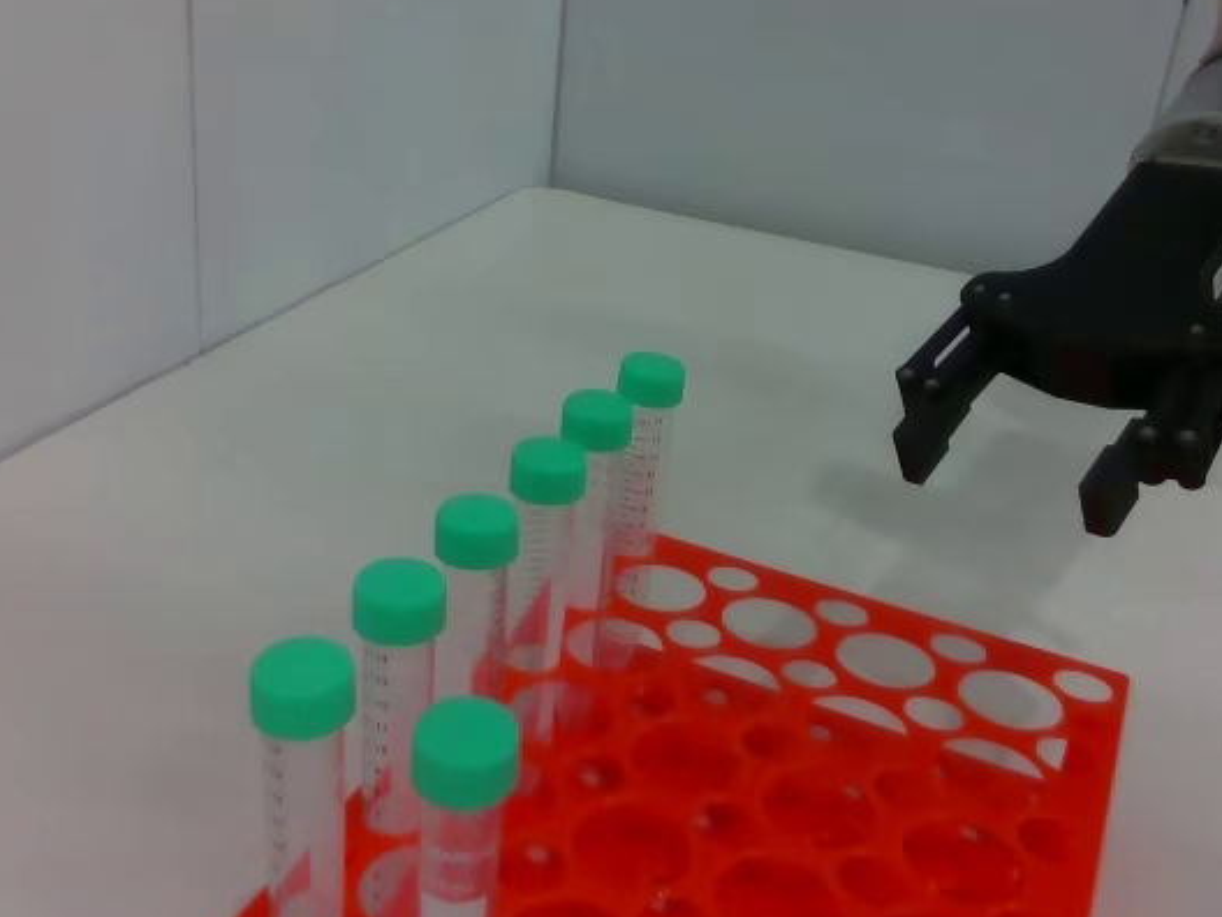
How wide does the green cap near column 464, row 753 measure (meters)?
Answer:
approx. 0.020 m
